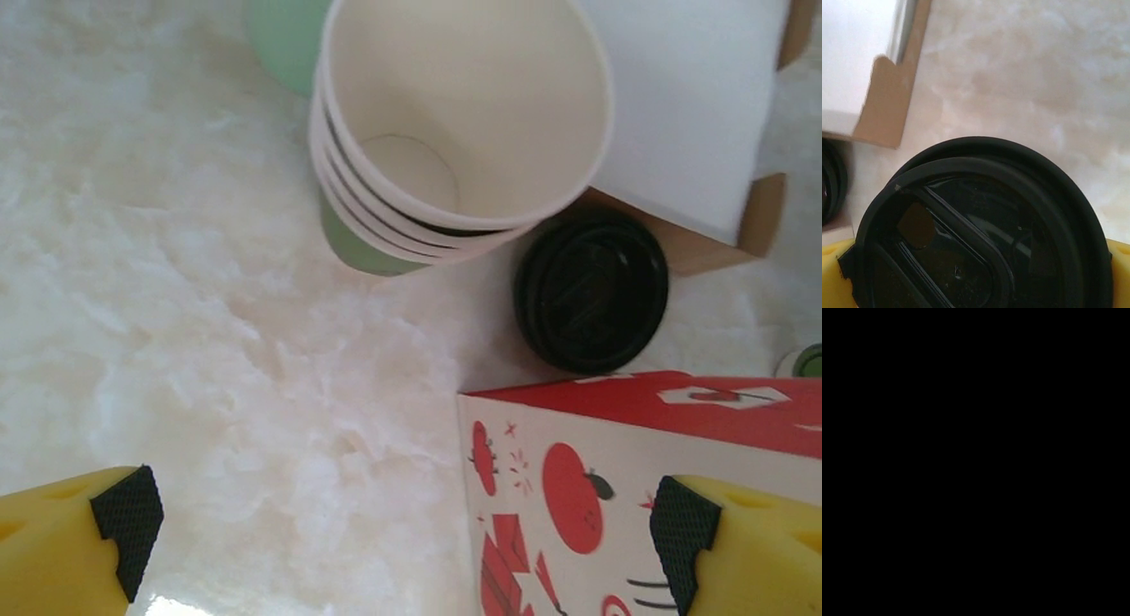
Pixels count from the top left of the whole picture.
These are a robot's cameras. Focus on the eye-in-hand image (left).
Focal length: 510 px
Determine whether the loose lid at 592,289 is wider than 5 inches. no
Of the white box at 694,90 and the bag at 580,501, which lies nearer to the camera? the bag
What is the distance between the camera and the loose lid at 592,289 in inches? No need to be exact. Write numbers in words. twelve inches
